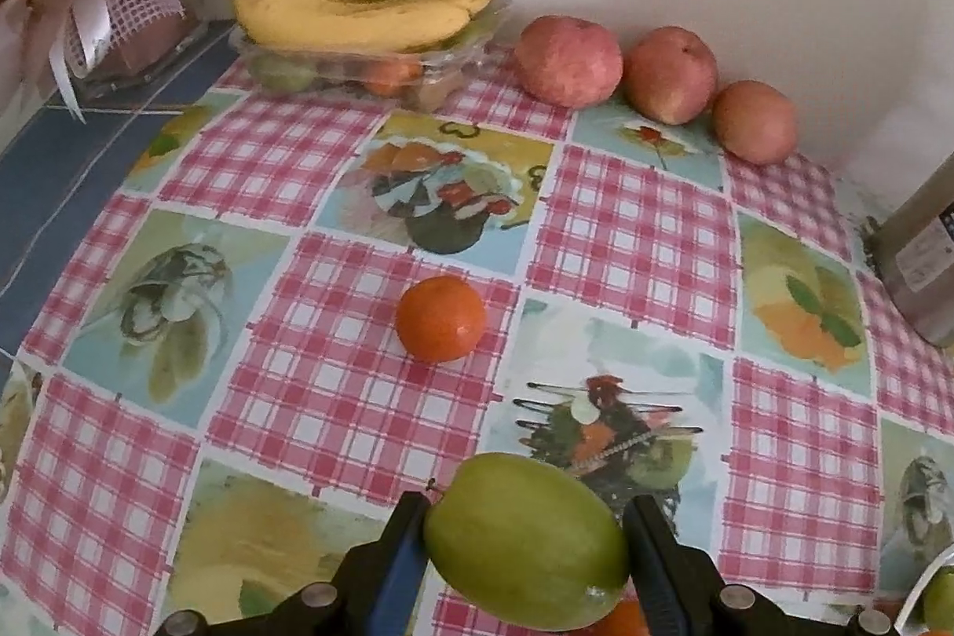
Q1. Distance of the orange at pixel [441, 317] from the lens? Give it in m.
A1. 0.191 metres

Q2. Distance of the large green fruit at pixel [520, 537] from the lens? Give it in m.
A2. 0.092 metres

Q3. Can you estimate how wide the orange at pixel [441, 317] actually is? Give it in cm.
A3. 3.8 centimetres

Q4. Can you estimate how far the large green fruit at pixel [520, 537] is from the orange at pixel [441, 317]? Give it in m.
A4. 0.118 metres

